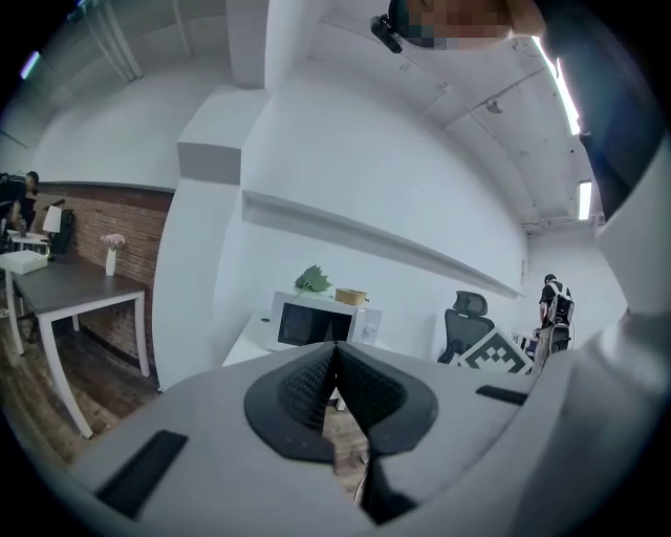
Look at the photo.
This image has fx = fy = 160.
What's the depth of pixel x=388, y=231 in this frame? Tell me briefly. Maybe 107.5 cm.
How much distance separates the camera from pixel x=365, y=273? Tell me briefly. Somewhere near 118.9 cm.
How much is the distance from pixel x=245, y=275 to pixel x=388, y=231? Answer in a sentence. It's about 101.8 cm.
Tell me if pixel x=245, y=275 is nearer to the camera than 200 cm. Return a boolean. True
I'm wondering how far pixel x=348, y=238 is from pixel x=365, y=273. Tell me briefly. About 29.2 cm.
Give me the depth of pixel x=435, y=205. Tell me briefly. Looks like 123.7 cm.
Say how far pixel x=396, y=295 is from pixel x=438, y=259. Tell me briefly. Best guess: 62.2 cm.
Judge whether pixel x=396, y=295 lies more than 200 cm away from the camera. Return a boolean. False
